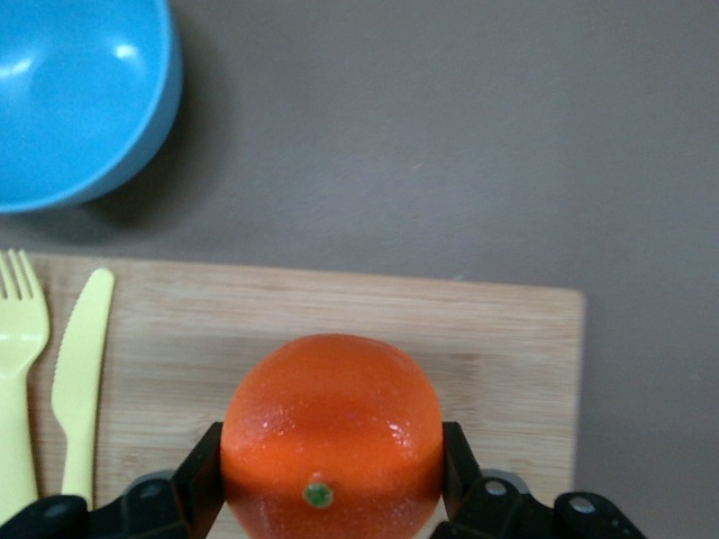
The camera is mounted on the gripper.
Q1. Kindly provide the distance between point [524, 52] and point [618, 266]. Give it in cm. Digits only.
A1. 12.3

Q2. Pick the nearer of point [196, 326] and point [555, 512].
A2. point [555, 512]

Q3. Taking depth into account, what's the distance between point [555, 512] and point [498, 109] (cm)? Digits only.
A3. 19.1

